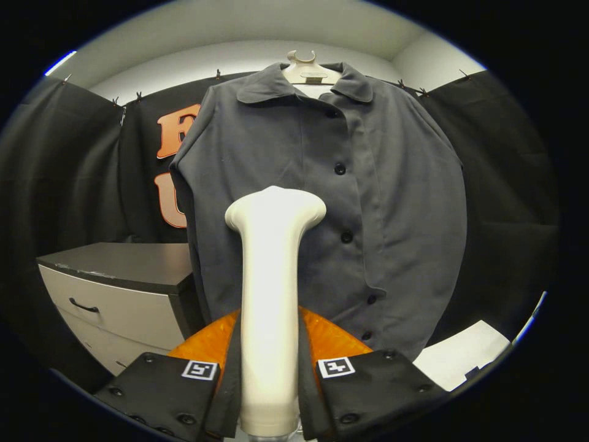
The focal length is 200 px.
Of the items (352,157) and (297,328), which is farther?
(352,157)

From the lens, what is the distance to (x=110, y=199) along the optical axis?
29.34 inches

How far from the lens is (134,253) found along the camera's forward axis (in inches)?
14.19

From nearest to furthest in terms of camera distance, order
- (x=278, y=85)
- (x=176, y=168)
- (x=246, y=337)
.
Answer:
(x=246, y=337), (x=176, y=168), (x=278, y=85)

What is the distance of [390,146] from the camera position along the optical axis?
262 mm

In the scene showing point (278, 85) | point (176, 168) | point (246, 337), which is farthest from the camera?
point (278, 85)

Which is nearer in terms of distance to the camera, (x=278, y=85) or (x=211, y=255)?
(x=211, y=255)

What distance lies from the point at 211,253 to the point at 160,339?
0.737ft

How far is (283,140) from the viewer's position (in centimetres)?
25.5

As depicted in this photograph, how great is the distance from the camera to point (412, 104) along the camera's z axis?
10.52 inches

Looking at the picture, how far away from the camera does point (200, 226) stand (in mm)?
220

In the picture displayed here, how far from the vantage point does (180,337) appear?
0.742 feet

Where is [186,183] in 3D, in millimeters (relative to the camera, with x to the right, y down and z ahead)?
(-128, -53, 213)

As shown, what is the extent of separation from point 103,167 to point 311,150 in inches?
45.96

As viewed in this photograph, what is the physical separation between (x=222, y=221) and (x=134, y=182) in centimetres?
101.7

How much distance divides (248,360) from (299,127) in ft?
0.965

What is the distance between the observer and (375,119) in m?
0.266

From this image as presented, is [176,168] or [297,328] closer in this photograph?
[297,328]

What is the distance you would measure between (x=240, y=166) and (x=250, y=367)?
250mm

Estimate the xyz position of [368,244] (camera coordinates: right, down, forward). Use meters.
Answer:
(0.097, 0.033, 0.250)

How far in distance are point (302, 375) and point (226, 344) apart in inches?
1.82

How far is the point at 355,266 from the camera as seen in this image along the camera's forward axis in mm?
243

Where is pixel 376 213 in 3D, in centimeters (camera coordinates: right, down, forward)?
(10.9, -1.2, 25.2)
